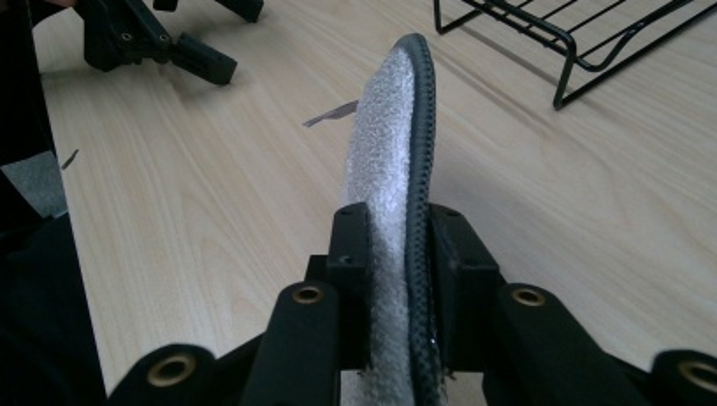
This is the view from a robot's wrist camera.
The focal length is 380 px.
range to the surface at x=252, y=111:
266 mm
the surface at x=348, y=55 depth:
280 mm
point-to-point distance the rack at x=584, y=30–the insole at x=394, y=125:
215 mm
